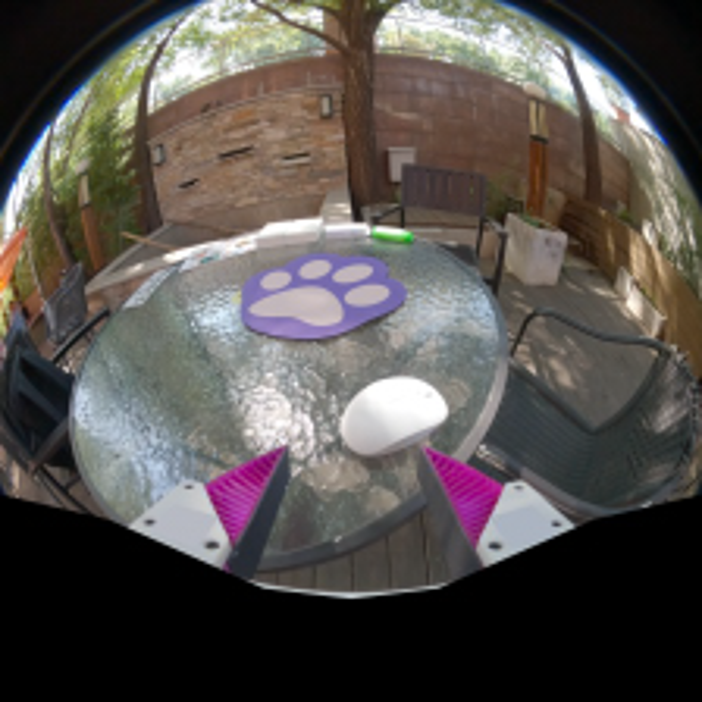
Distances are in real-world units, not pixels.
So how far is point column 170, row 396 from point column 524, row 361? Answer in a sentence.
The straight-line distance between point column 170, row 396 and point column 524, row 361 is 1549 millimetres.
How far off is point column 565, row 340 from whoever took this picture? Answer in a sentence.
Point column 565, row 340 appears at a camera distance of 1395 millimetres.
How distant is point column 173, row 321 from point column 296, row 578? Answer in a sentence.
The direct distance between point column 296, row 578 and point column 173, row 321 works out to 855 millimetres.
Estimate the real-world distance between point column 246, row 352 and point column 368, row 340. Answer in a sentence.
As the crow flies, point column 246, row 352 to point column 368, row 340 is 153 millimetres.
Work out how far point column 368, row 340 is from the camera's viewpoint. Answer in a sentence.
In camera coordinates, point column 368, row 340 has a depth of 333 millimetres.
What distance is point column 296, row 578 from the camera at? Answer in a sentence.
The range from the camera to point column 296, row 578 is 650 millimetres.
